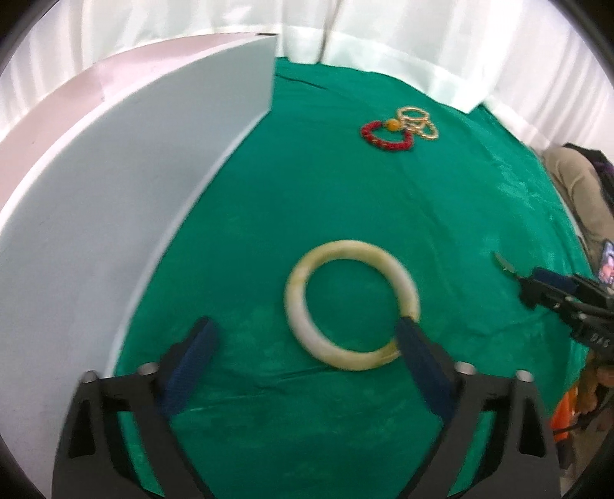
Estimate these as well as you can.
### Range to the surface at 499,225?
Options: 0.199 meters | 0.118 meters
0.199 meters

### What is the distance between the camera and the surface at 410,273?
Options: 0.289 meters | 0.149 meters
0.149 meters

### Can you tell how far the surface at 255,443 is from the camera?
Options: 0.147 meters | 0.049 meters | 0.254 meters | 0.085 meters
0.085 meters

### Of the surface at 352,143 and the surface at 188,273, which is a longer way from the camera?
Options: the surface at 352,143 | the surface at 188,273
the surface at 352,143

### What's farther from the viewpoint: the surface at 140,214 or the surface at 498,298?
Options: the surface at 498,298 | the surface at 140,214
the surface at 498,298

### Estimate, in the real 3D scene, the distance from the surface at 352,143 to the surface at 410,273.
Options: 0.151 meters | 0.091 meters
0.151 meters

